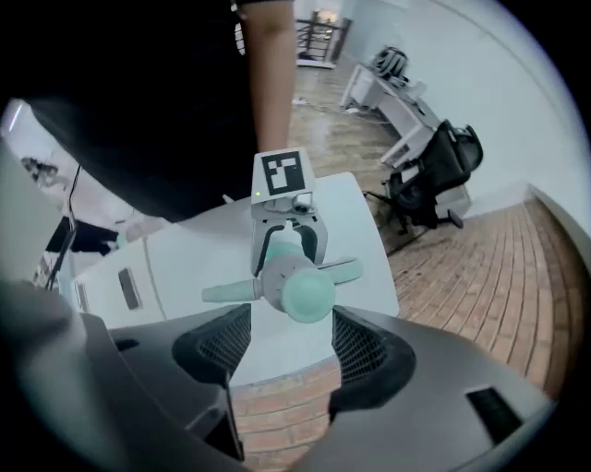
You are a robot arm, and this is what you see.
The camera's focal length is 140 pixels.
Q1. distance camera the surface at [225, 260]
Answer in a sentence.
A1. From the viewpoint of this photo, the surface at [225, 260] is 39 centimeters away.

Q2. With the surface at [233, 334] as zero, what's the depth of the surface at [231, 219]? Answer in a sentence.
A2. Subtracting the depth of the surface at [233, 334] from that of the surface at [231, 219] gives 32 centimeters.

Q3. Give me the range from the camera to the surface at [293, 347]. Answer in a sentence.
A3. The surface at [293, 347] has a depth from the camera of 38 centimeters.

